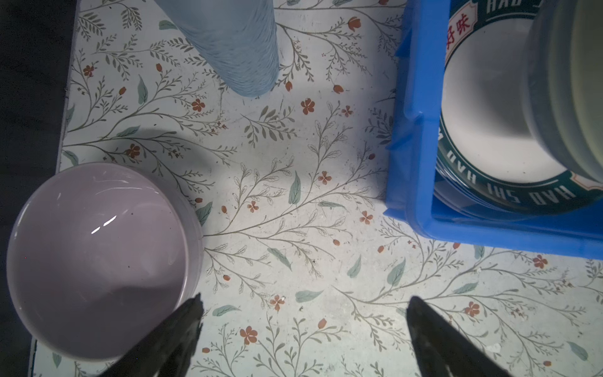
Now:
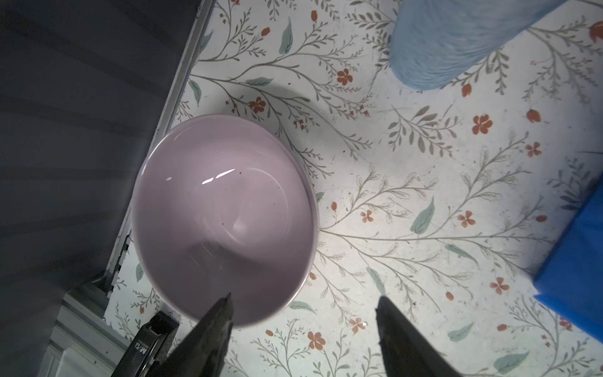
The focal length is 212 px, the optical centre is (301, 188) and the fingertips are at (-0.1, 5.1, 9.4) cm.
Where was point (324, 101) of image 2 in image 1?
[188, 129]
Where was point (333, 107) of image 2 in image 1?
[196, 131]
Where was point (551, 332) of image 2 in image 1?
[412, 236]
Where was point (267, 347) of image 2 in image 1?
[208, 365]
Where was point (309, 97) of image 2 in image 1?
[175, 129]
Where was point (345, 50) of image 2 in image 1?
[192, 85]
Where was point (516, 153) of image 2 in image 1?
[338, 118]
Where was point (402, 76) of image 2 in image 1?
[239, 91]
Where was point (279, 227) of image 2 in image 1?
[182, 247]
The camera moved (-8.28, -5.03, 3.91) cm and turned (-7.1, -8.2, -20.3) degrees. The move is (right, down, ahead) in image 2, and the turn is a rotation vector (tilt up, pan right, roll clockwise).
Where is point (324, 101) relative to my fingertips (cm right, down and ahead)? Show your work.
In image 1: (188, 129)
Lens distortion: small
With the camera's turn undone = (188, 129) rotated by (7.1, 8.2, 20.3) degrees = (250, 73)
Disparity in x = 250 - 324 = -74 px
Pixels from centre = 250 - 301 = -51 px
Depth = (focal length × move right - pixels from centre × move ahead) / disparity = (212 × (-8.28) - (-51) × 3.91) / (-74) = (-1755.36 - (-199.41)) / (-74) = -1555.95 / (-74) = 21.0 cm
Right of the camera ≈ 2.3 cm
Down from the camera ≈ -8.1 cm
Offset = (right, down, depth) - fingertips = (2.3, -8.1, 21.0) - (-0.1, 5.1, 9.4) = (2.4, -13.2, 11.6) cm
Is that point where the fingertips would close? no
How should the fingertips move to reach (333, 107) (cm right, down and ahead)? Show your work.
In image 1: (196, 131)
Lens distortion: small
With the camera's turn undone = (196, 131) rotated by (7.1, 8.2, 20.3) degrees = (257, 78)
Disparity in x = 257 - 333 = -76 px
Pixels from centre = 257 - 301 = -44 px
Depth = (focal length × move right - pixels from centre × move ahead) / disparity = (212 × (-8.28) - (-44) × 3.91) / (-76) = (-1755.36 - (-172.04)) / (-76) = -1583.32 / (-76) = 20.8 cm
Right of the camera ≈ 3.1 cm
Down from the camera ≈ -7.5 cm
Offset = (right, down, depth) - fingertips = (3.1, -7.5, 20.8) - (-0.1, 5.1, 9.4) = (3.2, -12.6, 11.4) cm
Is that point where the fingertips would close? no
